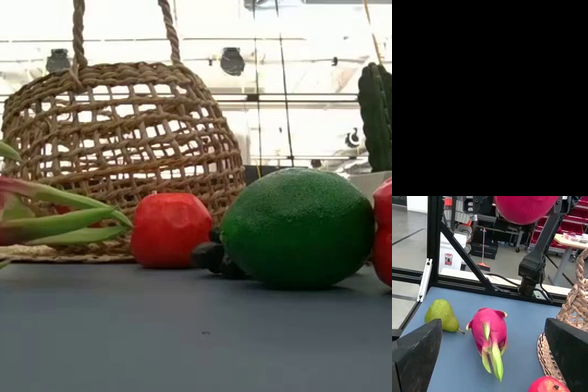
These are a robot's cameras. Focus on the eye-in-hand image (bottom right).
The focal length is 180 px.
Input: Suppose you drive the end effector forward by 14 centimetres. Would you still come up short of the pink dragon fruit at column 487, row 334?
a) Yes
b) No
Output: a
